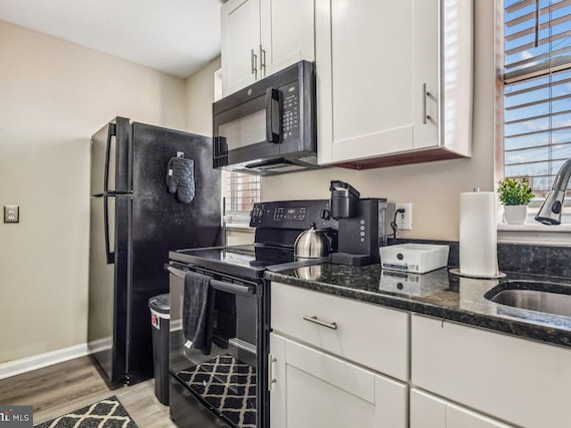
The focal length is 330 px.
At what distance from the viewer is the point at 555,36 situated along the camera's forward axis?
1.24 meters

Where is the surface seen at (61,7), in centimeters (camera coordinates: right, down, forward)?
(-147, -136, 217)

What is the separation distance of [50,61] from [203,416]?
271 cm

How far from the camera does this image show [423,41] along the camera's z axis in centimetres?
113

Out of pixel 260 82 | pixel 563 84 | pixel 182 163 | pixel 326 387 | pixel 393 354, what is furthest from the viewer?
pixel 182 163

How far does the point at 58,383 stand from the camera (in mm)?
2217

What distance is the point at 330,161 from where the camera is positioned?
1.47m

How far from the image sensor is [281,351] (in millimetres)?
1169

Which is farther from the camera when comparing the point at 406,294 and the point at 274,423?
the point at 274,423

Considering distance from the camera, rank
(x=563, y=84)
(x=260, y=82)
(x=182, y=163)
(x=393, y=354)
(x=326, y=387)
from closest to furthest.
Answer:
(x=393, y=354)
(x=326, y=387)
(x=563, y=84)
(x=260, y=82)
(x=182, y=163)

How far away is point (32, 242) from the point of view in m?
2.44

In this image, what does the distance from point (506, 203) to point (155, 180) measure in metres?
1.98

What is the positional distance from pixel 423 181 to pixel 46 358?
2885 millimetres

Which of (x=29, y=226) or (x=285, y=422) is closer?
(x=285, y=422)

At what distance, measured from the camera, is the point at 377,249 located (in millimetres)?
1421

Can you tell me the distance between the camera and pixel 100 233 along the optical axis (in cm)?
238

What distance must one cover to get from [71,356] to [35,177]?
55.3 inches

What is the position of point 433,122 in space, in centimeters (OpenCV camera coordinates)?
(50, -31, 113)

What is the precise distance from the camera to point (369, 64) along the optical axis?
129 cm

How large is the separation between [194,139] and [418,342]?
6.87 feet

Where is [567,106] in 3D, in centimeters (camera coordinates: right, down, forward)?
(103, -39, 121)

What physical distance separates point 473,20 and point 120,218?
2.14 m

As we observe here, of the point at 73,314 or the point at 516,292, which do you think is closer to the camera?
the point at 516,292
